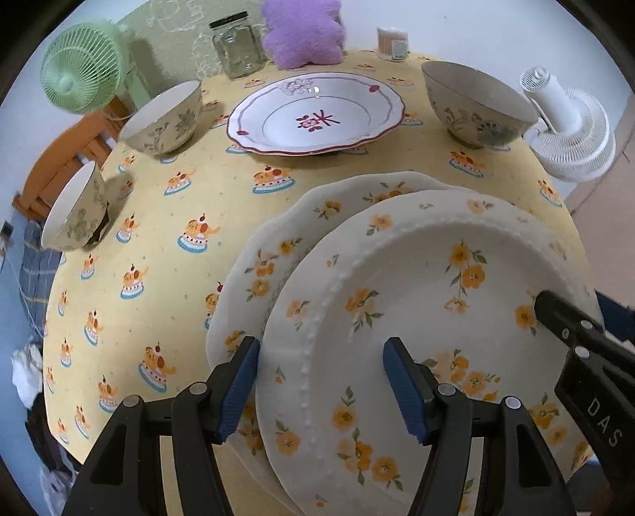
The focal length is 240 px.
Estimate the camera's range to point (267, 268). Report lengths in cm.
about 13.9 centimetres
For this image, determine the depth of point (361, 456). Report lengths in cm.
about 9.3 centimetres
How far from the camera would you say point (429, 255) is in cm?
about 12.4 centimetres
